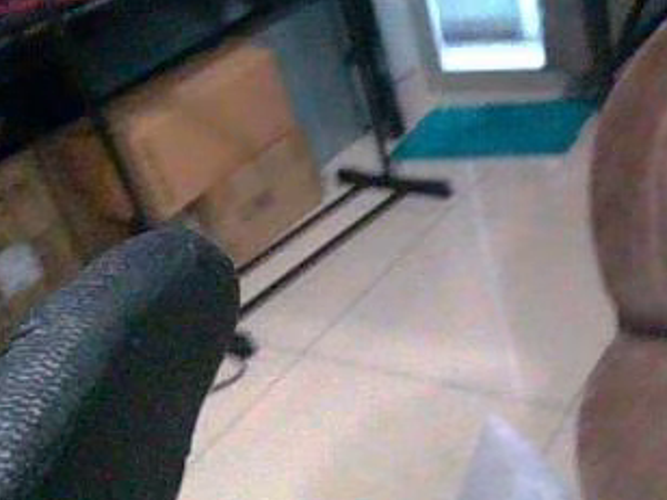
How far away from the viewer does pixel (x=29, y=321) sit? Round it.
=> 8 cm
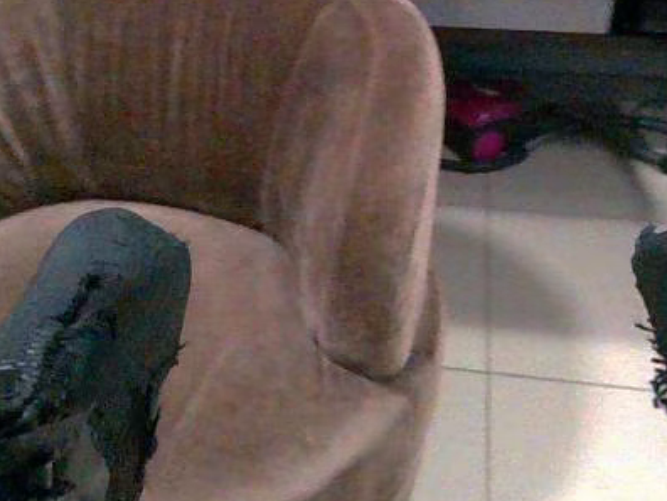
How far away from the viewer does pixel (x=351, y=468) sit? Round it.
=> 67 cm
